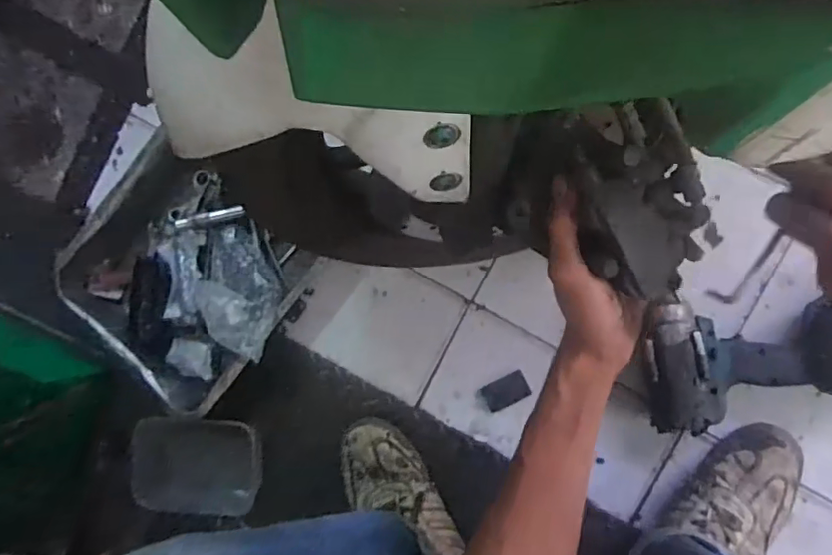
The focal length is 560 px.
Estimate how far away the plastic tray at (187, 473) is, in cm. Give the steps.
Edges: (130, 467), (262, 467)
True size ≈ 17.3 cm
Size in the image = 262 - 130 = 132 px
Distance from the camera = focal length × true size / size in the image = 560 × 17.3 / 132 = 73.4 cm
